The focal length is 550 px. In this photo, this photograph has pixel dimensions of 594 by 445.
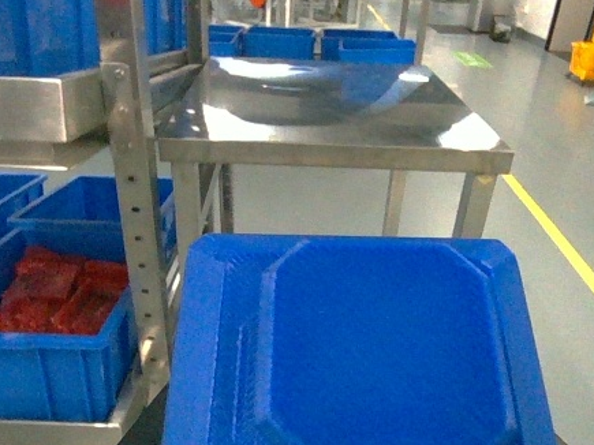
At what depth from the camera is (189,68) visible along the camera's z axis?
1229mm

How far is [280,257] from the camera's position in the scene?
0.069 m

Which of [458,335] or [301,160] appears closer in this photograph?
[458,335]

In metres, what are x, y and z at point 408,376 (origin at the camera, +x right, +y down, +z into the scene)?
(0.013, 0.017, 0.062)

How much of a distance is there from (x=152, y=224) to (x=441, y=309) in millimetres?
810

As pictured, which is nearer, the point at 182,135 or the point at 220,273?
the point at 220,273

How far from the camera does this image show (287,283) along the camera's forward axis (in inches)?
2.59

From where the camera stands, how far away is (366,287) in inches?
2.63

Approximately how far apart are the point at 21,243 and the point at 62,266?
5.22 inches

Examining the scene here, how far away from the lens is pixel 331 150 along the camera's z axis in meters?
0.866

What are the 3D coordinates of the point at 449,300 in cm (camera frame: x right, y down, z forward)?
(1.9, 1.0, 6.7)

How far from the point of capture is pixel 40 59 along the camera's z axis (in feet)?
2.450

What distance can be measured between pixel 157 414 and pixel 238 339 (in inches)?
0.57

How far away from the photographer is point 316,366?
0.061 m

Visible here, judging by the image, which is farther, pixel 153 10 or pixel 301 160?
pixel 153 10

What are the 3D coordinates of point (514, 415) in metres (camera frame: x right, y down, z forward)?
(0.024, 0.021, 0.060)

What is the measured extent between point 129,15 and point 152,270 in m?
0.383

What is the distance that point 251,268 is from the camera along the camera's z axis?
71 millimetres

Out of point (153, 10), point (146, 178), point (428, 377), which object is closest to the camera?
point (428, 377)

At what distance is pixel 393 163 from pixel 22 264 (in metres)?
0.852

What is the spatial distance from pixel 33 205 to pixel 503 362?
59.12 inches

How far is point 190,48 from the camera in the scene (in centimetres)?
134.1

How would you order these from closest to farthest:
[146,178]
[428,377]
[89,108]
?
[428,377] < [89,108] < [146,178]
